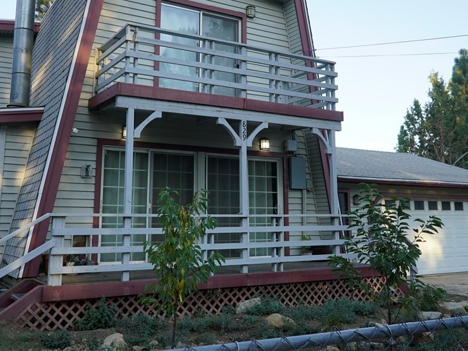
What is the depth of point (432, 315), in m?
7.88
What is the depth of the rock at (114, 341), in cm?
616.0
